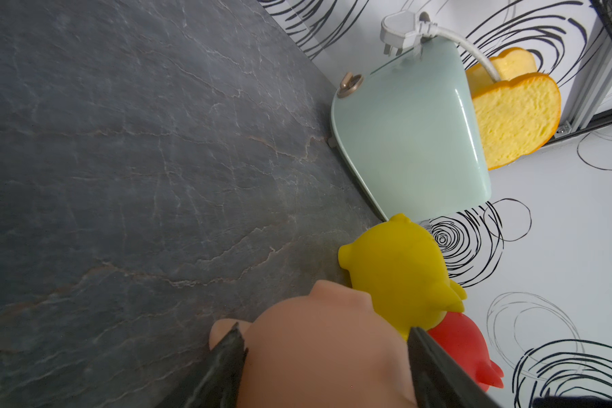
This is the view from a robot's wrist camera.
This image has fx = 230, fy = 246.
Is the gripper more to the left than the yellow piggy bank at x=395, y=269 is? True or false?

True

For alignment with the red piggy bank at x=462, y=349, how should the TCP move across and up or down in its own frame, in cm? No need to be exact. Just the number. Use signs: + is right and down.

20, 23

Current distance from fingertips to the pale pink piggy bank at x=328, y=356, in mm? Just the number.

8

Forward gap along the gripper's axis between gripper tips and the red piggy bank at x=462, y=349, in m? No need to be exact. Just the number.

0.14

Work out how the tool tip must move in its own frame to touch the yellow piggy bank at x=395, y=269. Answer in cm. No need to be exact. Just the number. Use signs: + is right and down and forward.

7, 6, 11

